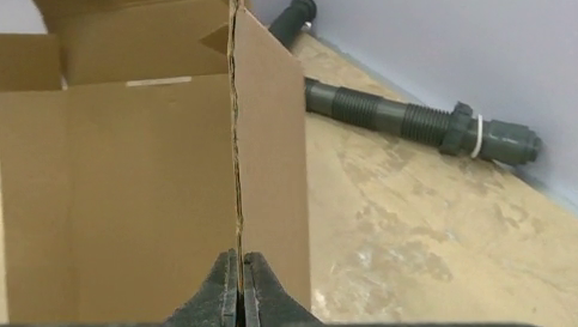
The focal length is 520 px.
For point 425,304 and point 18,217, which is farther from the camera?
point 425,304
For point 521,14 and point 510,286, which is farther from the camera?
point 521,14
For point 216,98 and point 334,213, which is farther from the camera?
point 334,213
